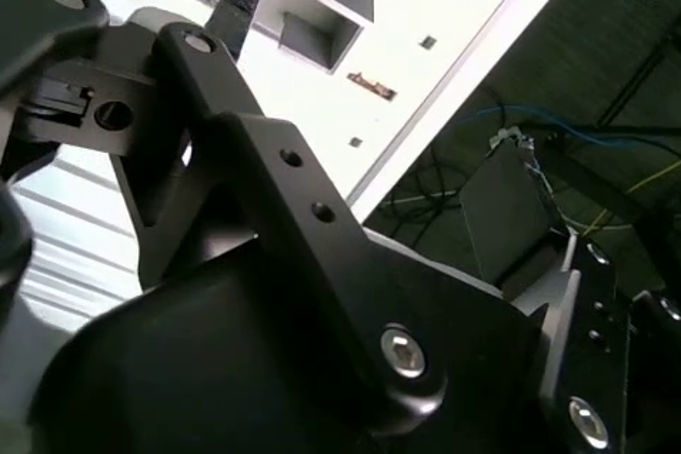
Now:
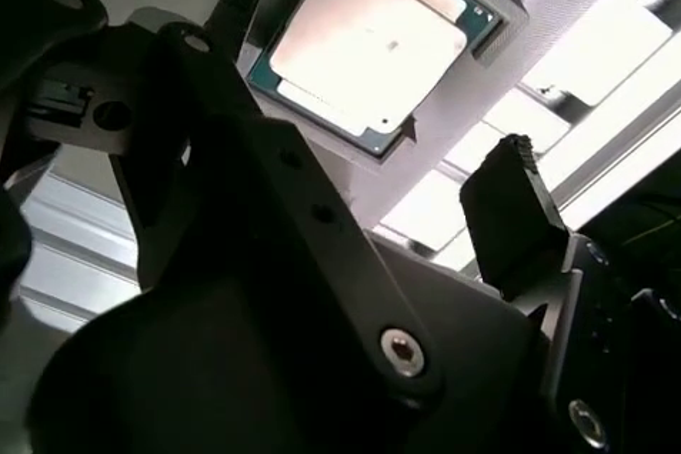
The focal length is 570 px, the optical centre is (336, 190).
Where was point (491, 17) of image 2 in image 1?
out of view
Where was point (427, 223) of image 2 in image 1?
[429, 15]
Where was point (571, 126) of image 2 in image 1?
out of view
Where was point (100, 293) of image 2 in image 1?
hidden
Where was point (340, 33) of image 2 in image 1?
out of view
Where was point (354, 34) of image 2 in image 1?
out of view
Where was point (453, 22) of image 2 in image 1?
out of view
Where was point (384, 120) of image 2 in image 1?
out of view
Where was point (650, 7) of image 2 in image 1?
out of view
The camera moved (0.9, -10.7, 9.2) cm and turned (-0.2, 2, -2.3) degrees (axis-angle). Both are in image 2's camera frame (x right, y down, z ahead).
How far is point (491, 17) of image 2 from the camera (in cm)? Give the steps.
Match in image 1: out of view, so can't triangulate
Depth by eye: about 14.6 cm
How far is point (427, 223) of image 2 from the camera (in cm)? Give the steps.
Match in image 1: (429, 15)
Lens distortion: small
With the camera's turn undone = (429, 15) rotated by (0.2, -2, 2.3) degrees = (416, 17)
Disparity in y = 17 - 223 = -206 px
Pixels from centre = 17 - 190 = -173 px
Depth = (focal length * move down - pixels from centre * move ahead) / disparity = (570 * (-10.7) - (-173) * 9.2) / (-206) = (-6099 - (-1591.6)) / (-206) = -4507.4 / (-206) = 21.9 cm
